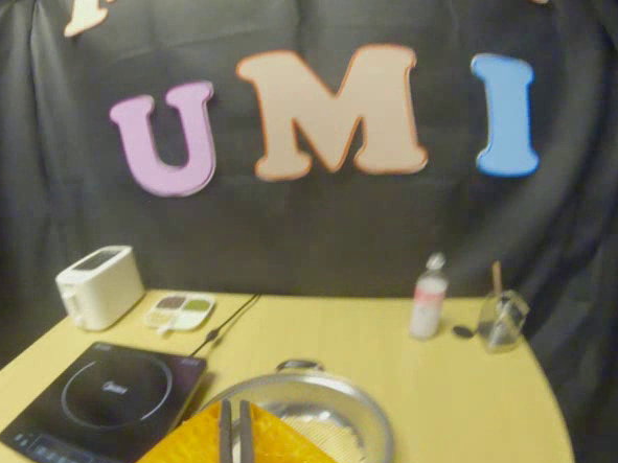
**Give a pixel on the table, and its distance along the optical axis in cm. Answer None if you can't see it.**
(485, 426), 38.7 cm

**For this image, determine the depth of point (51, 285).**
76.3 cm

